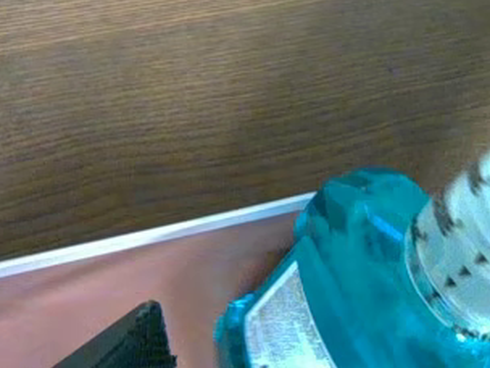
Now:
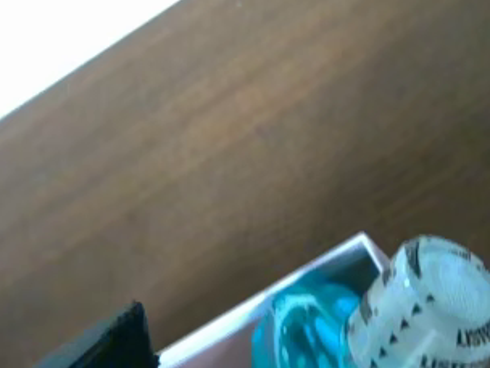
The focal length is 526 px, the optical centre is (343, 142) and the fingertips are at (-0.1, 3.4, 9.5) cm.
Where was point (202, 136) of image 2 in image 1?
[118, 6]
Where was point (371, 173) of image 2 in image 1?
[298, 112]
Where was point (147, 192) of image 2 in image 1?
[31, 43]
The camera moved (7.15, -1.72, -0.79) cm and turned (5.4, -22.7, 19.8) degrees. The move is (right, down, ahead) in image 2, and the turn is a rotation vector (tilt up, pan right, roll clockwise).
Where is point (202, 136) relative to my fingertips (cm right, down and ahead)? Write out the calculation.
Same point in image 1: (118, 6)
Lens distortion: small
Without the rotation = (118, 6) rotated by (-5.4, 22.7, -19.8) degrees = (316, 109)
Parallax in x = 316 - 202 = 114 px
Pixels from centre = 316 - 343 = -27 px
Depth = (focal length × move right - pixels from centre × move ahead) / parallax = (526 × 7.15 - (-27) × (-0.79)) / 114 = (3760.9 - 21.33) / 114 = 3739.57 / 114 = 32.8 cm
Right of the camera = (x - centre x) × depth / focal length = (202 - 343) × 32.8 / 526 = -8.8 cm
Down from the camera = (y - centre y) × depth / focal length = (136 - 142) × 32.8 / 526 = -0.4 cm
From the fingertips = (right, down, depth) - fingertips = (-8.8, -0.4, 32.8) - (-0.1, 3.4, 9.5) = (-8.7, -3.8, 23.3) cm
Would closing now pinch that exact spot? no
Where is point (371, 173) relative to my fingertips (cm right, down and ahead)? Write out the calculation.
Same point in image 1: (298, 112)
Lens distortion: small
Without the rotation = (298, 112) rotated by (-5.4, 22.7, -19.8) degrees = (509, 142)
Parallax in x = 509 - 371 = 138 px
Pixels from centre = 509 - 343 = 166 px
Depth = (focal length × move right - pixels from centre × move ahead) / parallax = (526 × 7.15 - 166 × (-0.79)) / 138 = (3760.9 - (-131.14)) / 138 = 3892.04 / 138 = 28.2 cm
Right of the camera = (x - centre x) × depth / focal length = (371 - 343) × 28.2 / 526 = 1.5 cm
Down from the camera = (y - centre y) × depth / focal length = (173 - 142) × 28.2 / 526 = 1.7 cm
From the fingertips = (right, down, depth) - fingertips = (1.5, 1.7, 28.2) - (-0.1, 3.4, 9.5) = (1.6, -1.7, 18.7) cm
Would closing now pinch that exact spot? no
